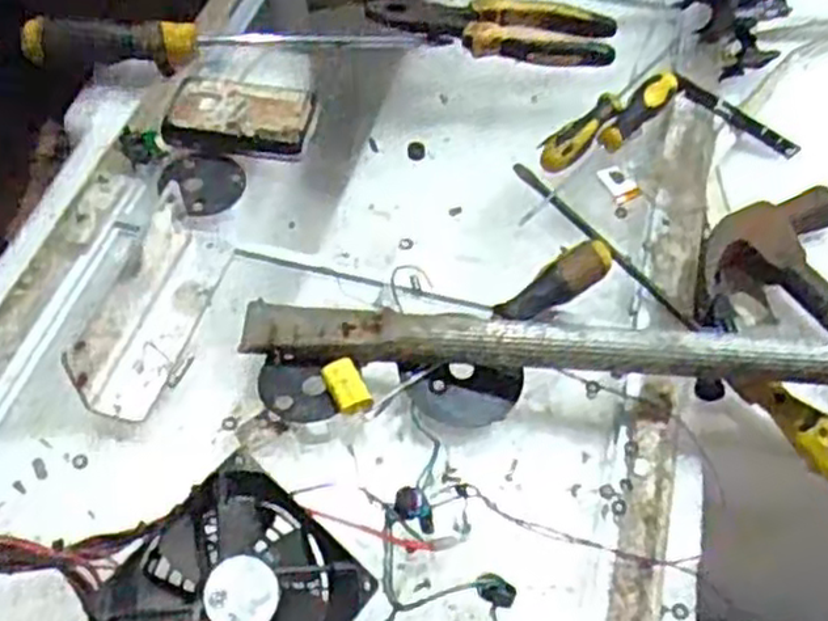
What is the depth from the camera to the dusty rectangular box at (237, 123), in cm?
62.9
